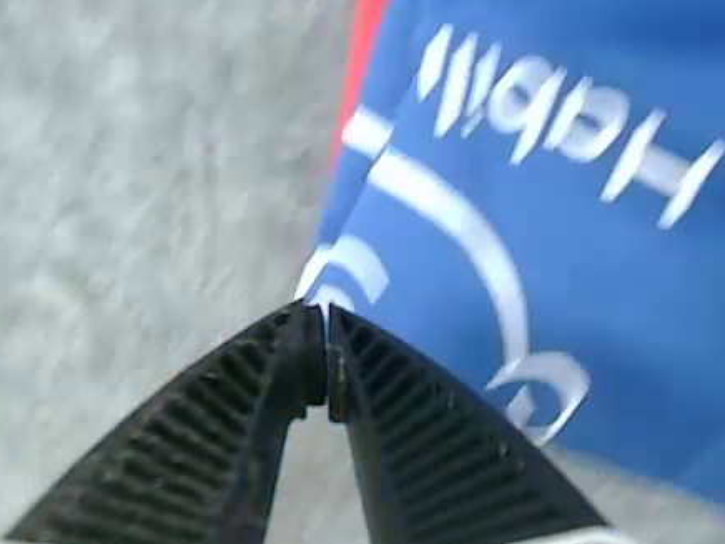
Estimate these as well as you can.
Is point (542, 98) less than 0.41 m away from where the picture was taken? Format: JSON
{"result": true}
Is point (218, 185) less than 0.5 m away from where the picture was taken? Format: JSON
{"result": true}
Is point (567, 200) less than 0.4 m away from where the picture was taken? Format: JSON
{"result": true}
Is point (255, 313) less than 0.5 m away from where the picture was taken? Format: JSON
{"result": true}
